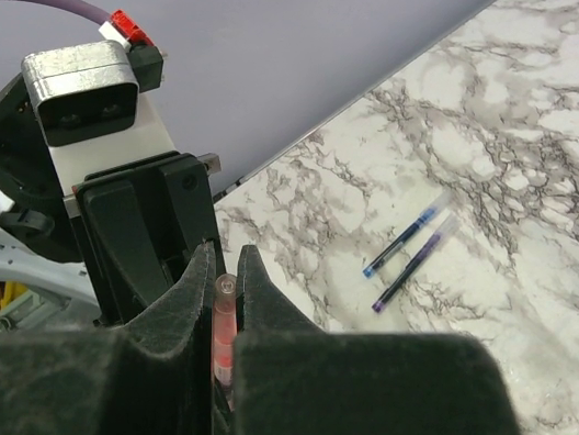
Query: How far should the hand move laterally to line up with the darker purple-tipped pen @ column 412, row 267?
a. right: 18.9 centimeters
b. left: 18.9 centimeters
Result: a.
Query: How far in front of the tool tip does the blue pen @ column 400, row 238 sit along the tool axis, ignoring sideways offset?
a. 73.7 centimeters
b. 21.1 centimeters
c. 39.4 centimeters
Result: b.
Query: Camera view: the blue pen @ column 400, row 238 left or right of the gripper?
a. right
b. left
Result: a.
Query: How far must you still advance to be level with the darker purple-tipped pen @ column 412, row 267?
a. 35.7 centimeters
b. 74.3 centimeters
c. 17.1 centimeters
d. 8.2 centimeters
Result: c.
